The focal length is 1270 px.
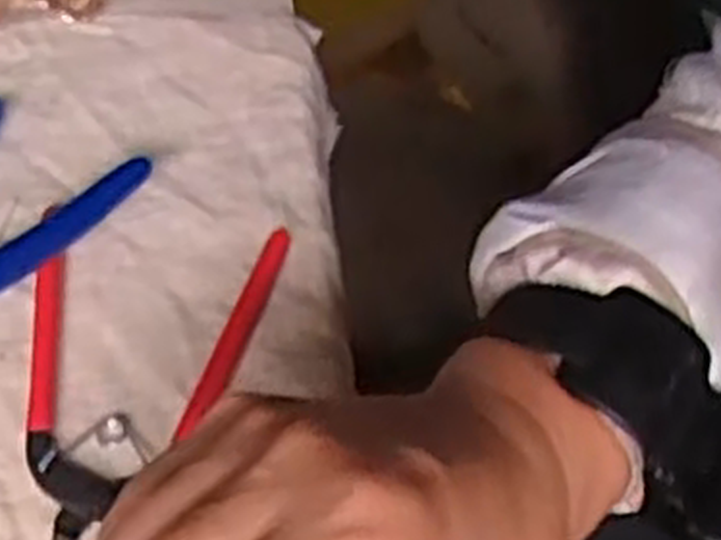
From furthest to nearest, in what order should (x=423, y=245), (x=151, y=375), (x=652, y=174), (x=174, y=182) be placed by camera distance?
(x=423, y=245) → (x=174, y=182) → (x=151, y=375) → (x=652, y=174)

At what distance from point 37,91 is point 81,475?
16.8cm

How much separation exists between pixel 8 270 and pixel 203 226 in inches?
2.75

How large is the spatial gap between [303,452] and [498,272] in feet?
0.42

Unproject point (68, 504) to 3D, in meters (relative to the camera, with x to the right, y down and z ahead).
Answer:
(-0.090, 0.072, 0.394)

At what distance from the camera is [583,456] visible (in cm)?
32.6

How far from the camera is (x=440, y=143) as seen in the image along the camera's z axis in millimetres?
1189

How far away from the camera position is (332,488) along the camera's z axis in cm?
26.1

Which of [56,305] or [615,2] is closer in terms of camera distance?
[56,305]

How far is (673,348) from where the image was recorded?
343 millimetres

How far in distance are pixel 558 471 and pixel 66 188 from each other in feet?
0.78

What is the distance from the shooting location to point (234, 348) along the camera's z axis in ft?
1.42

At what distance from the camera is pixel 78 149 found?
1.588 ft

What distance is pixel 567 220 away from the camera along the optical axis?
0.36m

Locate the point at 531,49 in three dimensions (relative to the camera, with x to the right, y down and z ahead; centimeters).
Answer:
(16.8, -21.8, 124.1)

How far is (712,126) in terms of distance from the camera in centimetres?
38.6

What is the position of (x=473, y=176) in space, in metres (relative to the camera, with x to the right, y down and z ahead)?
(0.105, -0.087, 1.177)

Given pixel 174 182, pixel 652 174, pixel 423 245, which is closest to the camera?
pixel 652 174

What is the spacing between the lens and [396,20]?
1.21m

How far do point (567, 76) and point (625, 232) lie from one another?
0.90 metres

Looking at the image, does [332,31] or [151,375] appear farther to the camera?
[332,31]

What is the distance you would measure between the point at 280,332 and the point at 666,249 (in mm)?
147

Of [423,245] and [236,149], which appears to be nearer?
[236,149]
